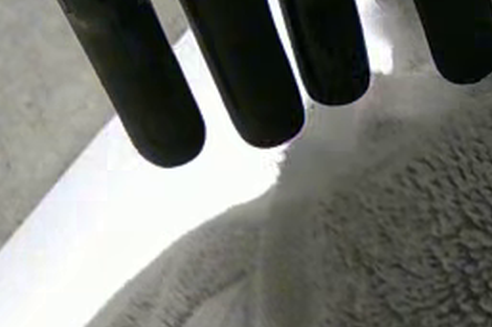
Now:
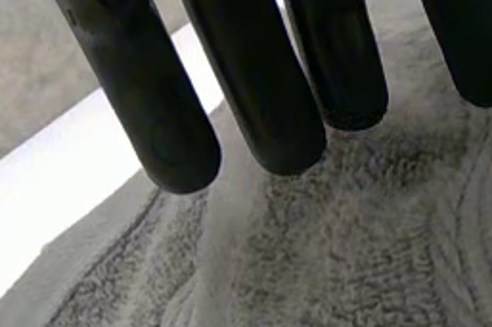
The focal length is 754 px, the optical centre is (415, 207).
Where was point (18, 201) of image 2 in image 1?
out of view
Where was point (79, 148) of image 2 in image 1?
[4, 320]
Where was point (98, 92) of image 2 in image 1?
[6, 248]
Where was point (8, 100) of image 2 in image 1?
out of view
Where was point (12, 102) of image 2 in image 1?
out of view
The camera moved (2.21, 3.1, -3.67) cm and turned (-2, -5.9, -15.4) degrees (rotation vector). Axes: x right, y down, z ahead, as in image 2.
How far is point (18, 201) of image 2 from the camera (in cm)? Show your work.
In image 1: out of view, so can't triangulate
Depth ≈ 48.3 cm
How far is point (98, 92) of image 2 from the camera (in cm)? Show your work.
In image 1: (6, 248)
Lens distortion: small
With the camera's turn undone = (6, 248) rotated by (2, 5.9, 15.4) degrees = (107, 126)
Parallax in y = 126 - 92 = 34 px
Pixels from centre = 126 - 207 = -81 px
Depth = (focal length × move down - pixels from centre × move ahead) / parallax = (754 × 3.1 - (-81) × (-3.67)) / 34 = (2337.4 - 297.27) / 34 = 2040.13 / 34 = 60.0 cm
